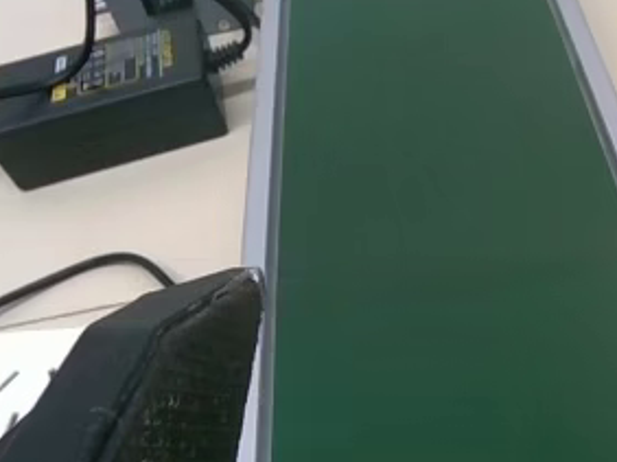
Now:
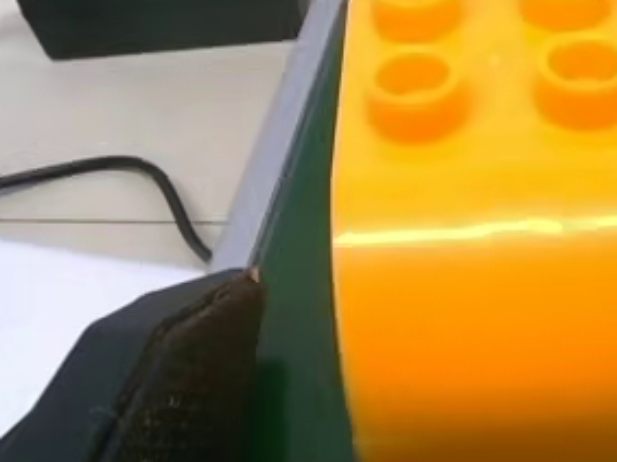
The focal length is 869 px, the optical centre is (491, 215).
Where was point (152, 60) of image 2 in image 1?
[108, 175]
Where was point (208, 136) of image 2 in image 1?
[174, 225]
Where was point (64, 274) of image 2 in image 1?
hidden
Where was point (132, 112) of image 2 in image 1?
[105, 219]
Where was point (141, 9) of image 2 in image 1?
[93, 137]
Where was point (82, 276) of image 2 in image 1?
hidden
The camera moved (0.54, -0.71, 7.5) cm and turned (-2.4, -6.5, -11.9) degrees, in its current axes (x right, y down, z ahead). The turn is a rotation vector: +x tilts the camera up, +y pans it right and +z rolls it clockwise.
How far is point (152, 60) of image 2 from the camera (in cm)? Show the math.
Same point in image 1: (108, 175)
Lens distortion: small
Corrected for the turn = (108, 175) rotated by (2.4, 6.5, 11.9) degrees = (238, 76)
Disparity in x = 238 - 152 = 86 px
Pixels from centre = 238 - 491 = -253 px
Depth = (focal length · move right - pixels from centre · move ahead) / disparity = (869 · 0.54 - (-253) · 7.5) / 86 = (469.26 - (-1897.5)) / 86 = 2366.76 / 86 = 27.5 cm
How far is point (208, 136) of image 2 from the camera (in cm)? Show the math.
Same point in image 1: (174, 225)
Lens distortion: small
Corrected for the turn = (174, 225) rotated by (2.4, 6.5, 11.9) degrees = (289, 136)
Disparity in x = 289 - 208 = 81 px
Pixels from centre = 289 - 491 = -202 px
Depth = (focal length · move right - pixels from centre · move ahead) / disparity = (869 · 0.54 - (-202) · 7.5) / 81 = (469.26 - (-1515)) / 81 = 1984.26 / 81 = 24.5 cm
